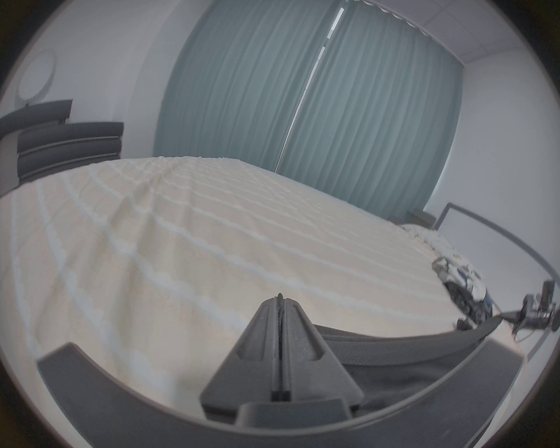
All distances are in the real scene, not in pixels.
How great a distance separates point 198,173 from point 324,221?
1.505 feet

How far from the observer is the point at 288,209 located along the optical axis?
1.472 feet

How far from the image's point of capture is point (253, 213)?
34.0 centimetres

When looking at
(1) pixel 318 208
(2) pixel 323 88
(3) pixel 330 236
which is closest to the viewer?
(3) pixel 330 236

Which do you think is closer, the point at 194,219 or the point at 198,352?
the point at 198,352

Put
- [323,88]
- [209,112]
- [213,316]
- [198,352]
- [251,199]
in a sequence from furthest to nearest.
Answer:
[209,112]
[323,88]
[251,199]
[213,316]
[198,352]

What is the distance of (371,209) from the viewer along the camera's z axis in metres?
1.46

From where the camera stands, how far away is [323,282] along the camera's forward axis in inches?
8.48

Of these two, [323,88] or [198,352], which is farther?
[323,88]

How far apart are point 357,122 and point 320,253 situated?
4.721ft

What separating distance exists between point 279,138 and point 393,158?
44.64 inches

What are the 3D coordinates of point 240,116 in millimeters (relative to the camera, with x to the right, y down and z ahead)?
(-370, -1036, 1240)

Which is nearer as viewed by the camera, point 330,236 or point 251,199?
point 330,236

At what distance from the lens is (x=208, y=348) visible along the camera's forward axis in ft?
0.30

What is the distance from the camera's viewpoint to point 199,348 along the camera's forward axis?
0.09m

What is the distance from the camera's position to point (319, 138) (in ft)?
4.07

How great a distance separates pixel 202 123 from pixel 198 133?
0.11 m

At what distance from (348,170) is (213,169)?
122.3 centimetres

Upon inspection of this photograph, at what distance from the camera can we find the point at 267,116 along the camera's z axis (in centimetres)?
121.4

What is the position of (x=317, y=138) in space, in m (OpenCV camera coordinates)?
(0.351, -0.790, 1.242)

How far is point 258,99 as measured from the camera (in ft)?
3.77

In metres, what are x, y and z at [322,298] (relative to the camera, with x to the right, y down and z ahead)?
(0.058, 0.099, 0.185)

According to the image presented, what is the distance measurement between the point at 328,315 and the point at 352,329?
36 millimetres
